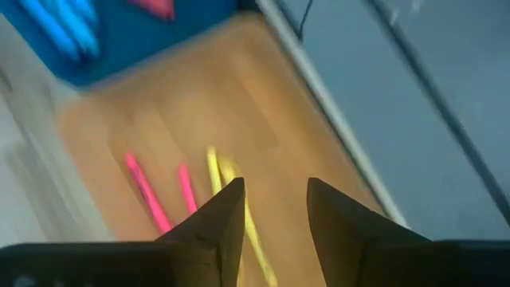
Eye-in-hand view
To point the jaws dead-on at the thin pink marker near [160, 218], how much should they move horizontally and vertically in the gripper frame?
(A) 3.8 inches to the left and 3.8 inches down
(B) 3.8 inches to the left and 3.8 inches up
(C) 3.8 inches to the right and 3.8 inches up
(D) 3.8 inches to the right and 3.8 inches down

A

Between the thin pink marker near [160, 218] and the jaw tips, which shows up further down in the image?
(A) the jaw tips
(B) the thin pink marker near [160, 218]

B

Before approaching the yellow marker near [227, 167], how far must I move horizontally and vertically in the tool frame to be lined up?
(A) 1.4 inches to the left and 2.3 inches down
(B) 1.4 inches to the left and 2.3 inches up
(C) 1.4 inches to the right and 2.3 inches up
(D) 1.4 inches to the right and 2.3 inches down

A

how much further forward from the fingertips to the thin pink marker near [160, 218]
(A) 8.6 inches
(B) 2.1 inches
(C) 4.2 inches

C

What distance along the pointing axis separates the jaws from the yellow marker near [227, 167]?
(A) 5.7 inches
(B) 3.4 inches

A

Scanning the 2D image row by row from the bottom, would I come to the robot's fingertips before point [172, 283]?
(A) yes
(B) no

B

